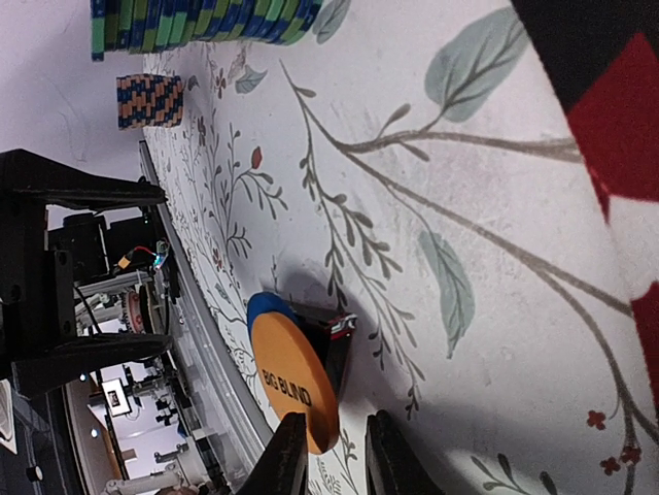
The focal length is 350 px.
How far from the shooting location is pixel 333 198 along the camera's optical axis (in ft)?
0.306

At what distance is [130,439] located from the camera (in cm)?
283.4

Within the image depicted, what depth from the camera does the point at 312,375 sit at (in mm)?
85

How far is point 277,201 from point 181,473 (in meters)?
1.041

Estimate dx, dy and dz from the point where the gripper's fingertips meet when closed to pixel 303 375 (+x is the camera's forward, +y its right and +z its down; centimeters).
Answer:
(-0.4, -0.9, -1.8)

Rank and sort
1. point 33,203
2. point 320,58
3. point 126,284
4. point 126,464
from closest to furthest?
1. point 320,58
2. point 33,203
3. point 126,284
4. point 126,464

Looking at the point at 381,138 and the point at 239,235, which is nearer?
the point at 381,138

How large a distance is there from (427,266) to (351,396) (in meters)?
0.059

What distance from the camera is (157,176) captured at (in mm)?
411

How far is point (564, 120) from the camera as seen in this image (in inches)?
1.62

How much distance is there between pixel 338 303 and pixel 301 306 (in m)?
0.022

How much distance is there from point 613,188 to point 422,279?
43mm

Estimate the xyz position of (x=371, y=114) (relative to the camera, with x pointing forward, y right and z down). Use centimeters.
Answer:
(7.5, 0.9, -2.9)

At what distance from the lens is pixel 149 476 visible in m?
0.752

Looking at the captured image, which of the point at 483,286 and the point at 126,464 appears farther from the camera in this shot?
the point at 126,464

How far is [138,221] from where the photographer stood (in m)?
0.404

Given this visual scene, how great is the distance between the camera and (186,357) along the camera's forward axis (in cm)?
47.4

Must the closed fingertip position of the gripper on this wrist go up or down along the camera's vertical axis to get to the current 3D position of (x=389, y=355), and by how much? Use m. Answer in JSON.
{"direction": "up", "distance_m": 0.024}

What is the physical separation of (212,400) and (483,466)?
13.89 inches

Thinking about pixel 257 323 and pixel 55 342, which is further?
pixel 55 342

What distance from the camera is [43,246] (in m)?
0.153

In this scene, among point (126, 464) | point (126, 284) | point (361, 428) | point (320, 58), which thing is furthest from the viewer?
point (126, 464)

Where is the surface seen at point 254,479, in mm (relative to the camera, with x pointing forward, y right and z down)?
(60, -16, 48)

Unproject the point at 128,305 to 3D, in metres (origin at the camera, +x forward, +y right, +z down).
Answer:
(0.779, -0.514, 0.152)

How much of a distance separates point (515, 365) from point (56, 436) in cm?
564.5

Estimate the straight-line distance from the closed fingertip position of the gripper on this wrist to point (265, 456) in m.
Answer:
0.030

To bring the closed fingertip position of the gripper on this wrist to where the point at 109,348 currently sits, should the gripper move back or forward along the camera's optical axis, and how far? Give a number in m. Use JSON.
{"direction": "forward", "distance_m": 0.038}
